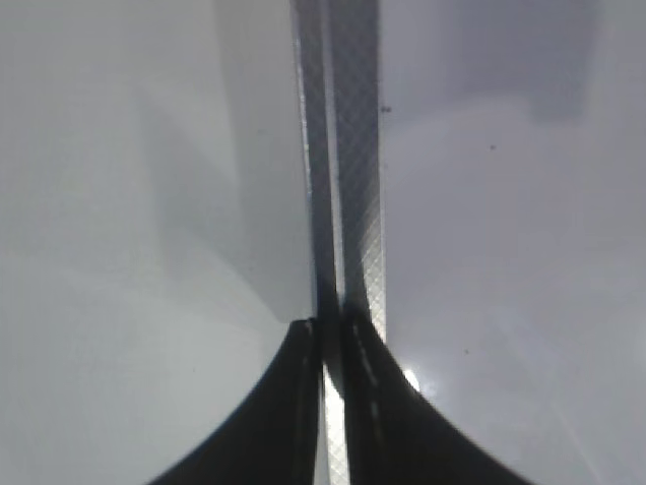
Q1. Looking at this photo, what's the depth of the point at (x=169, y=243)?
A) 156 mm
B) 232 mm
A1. A

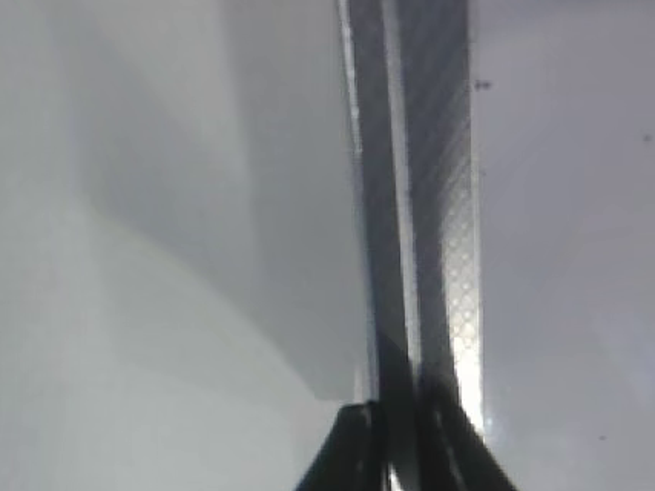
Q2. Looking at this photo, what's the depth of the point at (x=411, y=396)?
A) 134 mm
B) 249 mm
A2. A

